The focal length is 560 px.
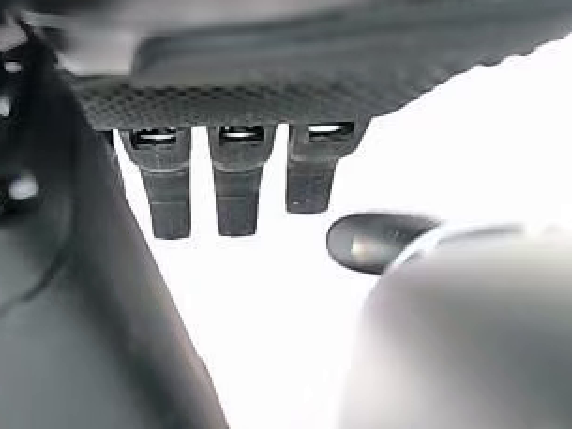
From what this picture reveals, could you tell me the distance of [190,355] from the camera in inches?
3.41

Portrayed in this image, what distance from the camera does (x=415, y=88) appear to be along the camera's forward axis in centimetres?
9.6

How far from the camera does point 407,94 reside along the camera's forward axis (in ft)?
0.317

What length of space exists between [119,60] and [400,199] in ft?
1.733

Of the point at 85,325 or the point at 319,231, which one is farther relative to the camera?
the point at 319,231

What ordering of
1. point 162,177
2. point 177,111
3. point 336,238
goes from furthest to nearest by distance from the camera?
point 336,238
point 162,177
point 177,111

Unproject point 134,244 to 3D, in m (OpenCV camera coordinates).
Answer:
(-0.022, 0.004, 0.079)

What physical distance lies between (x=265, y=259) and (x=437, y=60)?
517mm

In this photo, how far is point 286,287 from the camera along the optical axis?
0.596 metres

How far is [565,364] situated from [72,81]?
0.172m

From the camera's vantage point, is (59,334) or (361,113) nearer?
(59,334)

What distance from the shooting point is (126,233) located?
0.257 feet

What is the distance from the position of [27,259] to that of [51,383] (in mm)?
17

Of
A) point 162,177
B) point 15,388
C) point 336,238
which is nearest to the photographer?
point 15,388

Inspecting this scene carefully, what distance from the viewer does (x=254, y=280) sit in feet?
1.965

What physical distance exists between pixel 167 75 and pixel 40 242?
31 millimetres

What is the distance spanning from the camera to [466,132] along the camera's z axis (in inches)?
22.98

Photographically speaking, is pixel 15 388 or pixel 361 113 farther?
pixel 361 113

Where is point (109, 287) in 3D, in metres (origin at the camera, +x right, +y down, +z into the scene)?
(-0.024, 0.010, 0.074)

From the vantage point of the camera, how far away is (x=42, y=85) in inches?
2.77

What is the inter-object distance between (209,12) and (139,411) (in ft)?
0.175

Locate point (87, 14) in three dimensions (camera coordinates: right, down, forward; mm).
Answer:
(-23, -23, 66)

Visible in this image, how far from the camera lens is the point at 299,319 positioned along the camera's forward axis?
59.5 cm
